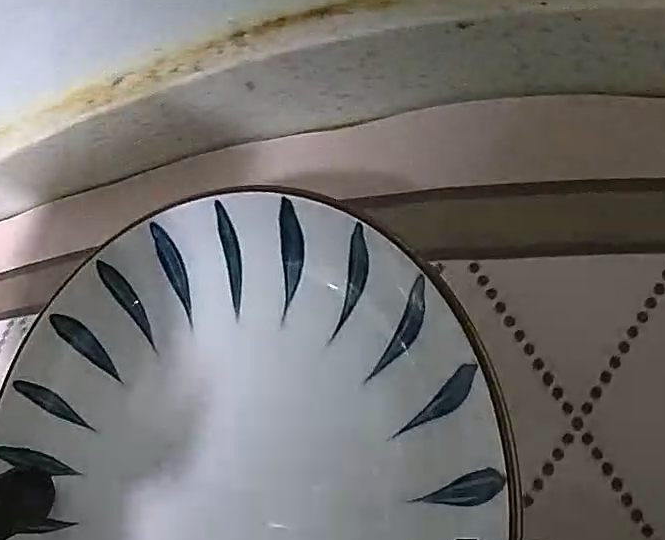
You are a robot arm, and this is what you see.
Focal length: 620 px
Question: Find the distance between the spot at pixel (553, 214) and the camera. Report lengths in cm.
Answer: 16.7 centimeters

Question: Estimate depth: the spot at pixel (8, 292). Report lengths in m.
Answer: 0.268 meters

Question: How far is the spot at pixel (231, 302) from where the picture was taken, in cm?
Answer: 19.4 centimeters

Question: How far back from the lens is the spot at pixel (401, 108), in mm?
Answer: 197 millimeters

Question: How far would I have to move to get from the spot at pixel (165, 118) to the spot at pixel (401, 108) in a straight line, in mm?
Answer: 84 millimeters

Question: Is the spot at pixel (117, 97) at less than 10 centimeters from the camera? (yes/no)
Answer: no

